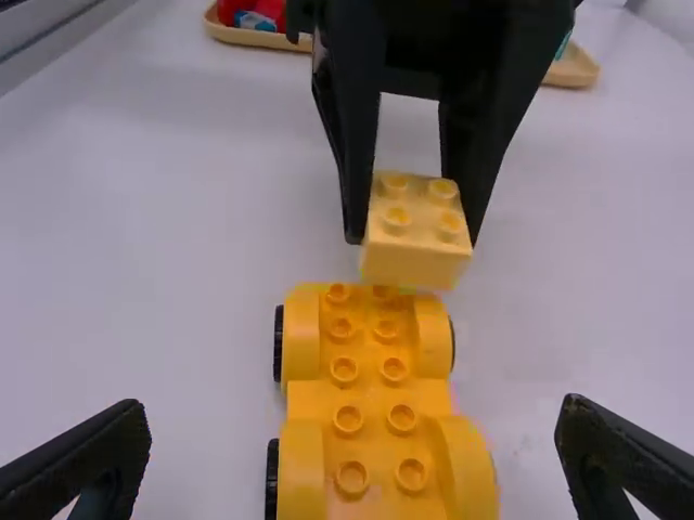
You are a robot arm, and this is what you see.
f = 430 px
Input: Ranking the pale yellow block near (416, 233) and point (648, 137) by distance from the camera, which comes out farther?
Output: point (648, 137)
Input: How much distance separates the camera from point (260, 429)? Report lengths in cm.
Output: about 14.4 cm
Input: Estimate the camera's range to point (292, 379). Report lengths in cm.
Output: about 13.8 cm
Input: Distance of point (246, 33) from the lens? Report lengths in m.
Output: about 0.368 m
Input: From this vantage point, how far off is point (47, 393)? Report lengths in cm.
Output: about 14.3 cm
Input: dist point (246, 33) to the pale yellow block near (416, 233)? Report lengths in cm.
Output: about 32.3 cm
